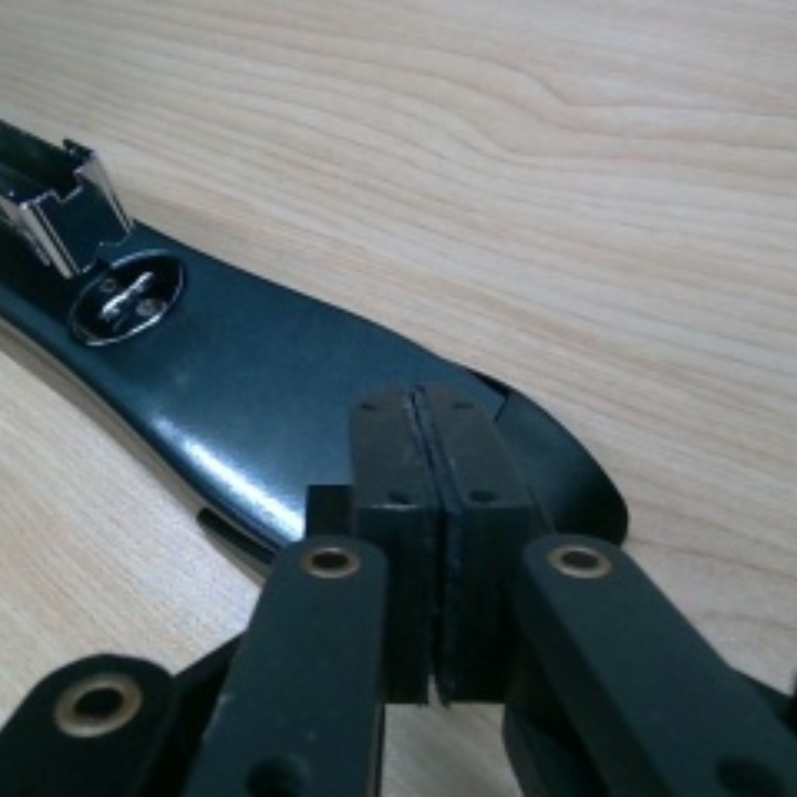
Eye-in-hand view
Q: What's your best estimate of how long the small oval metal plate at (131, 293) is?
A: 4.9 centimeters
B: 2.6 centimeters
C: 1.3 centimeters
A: B
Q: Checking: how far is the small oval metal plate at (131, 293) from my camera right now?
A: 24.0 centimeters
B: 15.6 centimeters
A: B
